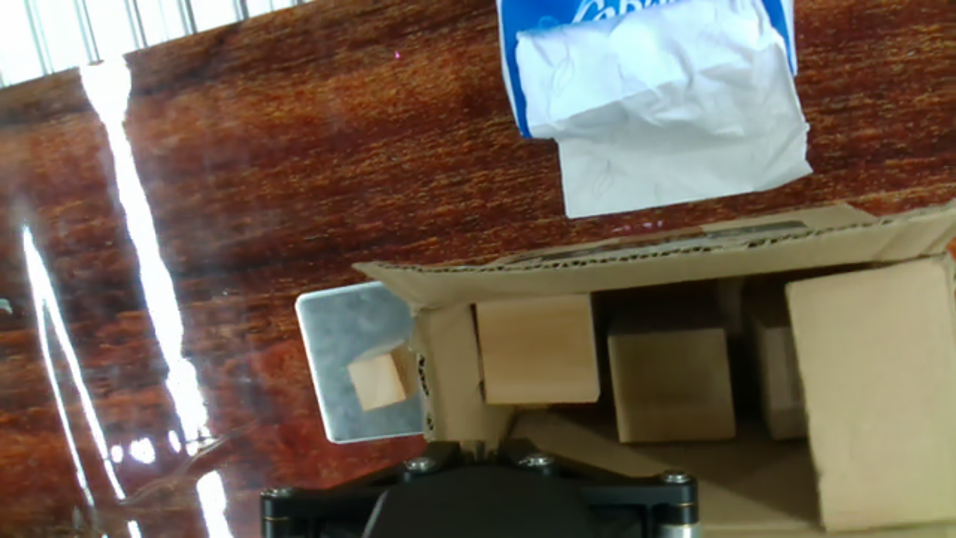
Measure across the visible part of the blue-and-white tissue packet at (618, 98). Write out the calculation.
Physical size ≈ 14.0 cm
Endpoints: (514, 112), (792, 77)
Size in pixels = √((792 - 514)² + (112 - 77)²) = 280 px
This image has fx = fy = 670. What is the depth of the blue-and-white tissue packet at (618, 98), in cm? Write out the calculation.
Distance = focal length · physical size / size in pixels = 670 · 14.0 / 280 = 33.5 cm
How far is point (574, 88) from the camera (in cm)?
35.7
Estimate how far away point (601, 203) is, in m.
0.410
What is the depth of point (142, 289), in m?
0.499
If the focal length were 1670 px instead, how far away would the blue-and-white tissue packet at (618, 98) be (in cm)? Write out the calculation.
Distance = focal length · physical size / size in pixels = 1670 · 14.0 / 280 = 83.5 cm
